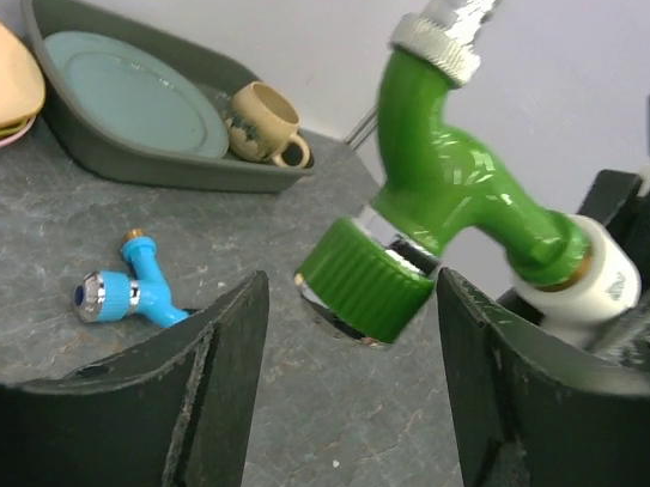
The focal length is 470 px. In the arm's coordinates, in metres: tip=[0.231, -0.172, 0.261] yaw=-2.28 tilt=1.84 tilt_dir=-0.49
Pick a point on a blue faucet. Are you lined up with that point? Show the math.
Blue faucet: at (105, 297)
Where the gripper would land, going straight down: (353, 282)
Error right in the image ~ -0.061 m
Error up in the image ~ 0.147 m, ignoring height (the point only appears below the landing spot because of the viewpoint)
Image right, in the arm's axes = (cos(yaw), sin(yaw)) = (cos(-2.28), sin(-2.28)) = (-0.651, -0.759)
Image up, in the arm's axes = (-sin(yaw), cos(yaw)) = (0.759, -0.651)
Move = error right * image right + error up * image up = -0.061 * (-0.651, -0.759) + 0.147 * (0.759, -0.651) = (0.151, -0.049) m
New position = tip + move = (0.231, -0.172) + (0.151, -0.049) = (0.382, -0.221) m
Distance to move = sqrt(0.151**2 + (-0.049)**2) = 0.159 m
Lined up (within 0.02 m)? 0.159 >= 0.02, so no
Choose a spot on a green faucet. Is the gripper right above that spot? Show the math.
Green faucet: at (366, 279)
Where the gripper would land, going straight down: (353, 282)
Error right in the image ~ -0.007 m, ignoring height (the point only appears right of the landing spot because of the viewpoint)
Error up in the image ~ -0.019 m
Image right, in the arm's axes = (cos(yaw), sin(yaw)) = (cos(-2.28), sin(-2.28)) = (-0.651, -0.759)
Image up, in the arm's axes = (-sin(yaw), cos(yaw)) = (0.759, -0.651)
Move = error right * image right + error up * image up = -0.007 * (-0.651, -0.759) + (-0.019) * (0.759, -0.651) = (-0.010, 0.018) m
New position = tip + move = (0.231, -0.172) + (-0.010, 0.018) = (0.221, -0.154) m
Distance to move = sqrt((-0.010)**2 + 0.018**2) = 0.021 m
Lined up (within 0.02 m)? 0.021 >= 0.02, so no
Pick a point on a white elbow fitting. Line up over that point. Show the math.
White elbow fitting: at (573, 311)
Where the gripper would land, going straight down: (353, 282)
Error right in the image ~ 0.072 m
Error up in the image ~ 0.007 m, ignoring height (the point only appears below the landing spot because of the viewpoint)
Image right, in the arm's axes = (cos(yaw), sin(yaw)) = (cos(-2.28), sin(-2.28)) = (-0.651, -0.759)
Image up, in the arm's axes = (-sin(yaw), cos(yaw)) = (0.759, -0.651)
Move = error right * image right + error up * image up = 0.072 * (-0.651, -0.759) + 0.007 * (0.759, -0.651) = (-0.042, -0.059) m
New position = tip + move = (0.231, -0.172) + (-0.042, -0.059) = (0.189, -0.231) m
Distance to move = sqrt((-0.042)**2 + (-0.059)**2) = 0.072 m
Lined up to begin with (within 0.02 m)? 0.072 >= 0.02, so no
